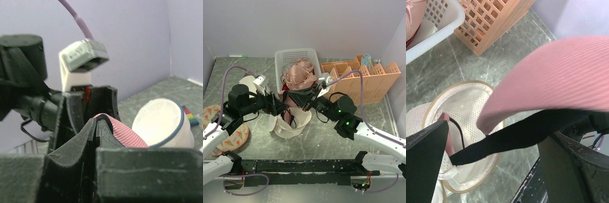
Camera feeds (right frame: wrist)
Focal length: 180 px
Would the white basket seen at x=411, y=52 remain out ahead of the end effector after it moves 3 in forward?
Yes.
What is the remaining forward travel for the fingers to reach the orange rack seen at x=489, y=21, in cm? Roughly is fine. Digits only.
30
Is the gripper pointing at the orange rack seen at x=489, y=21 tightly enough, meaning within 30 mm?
No.
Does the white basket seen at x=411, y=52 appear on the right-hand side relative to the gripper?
No.
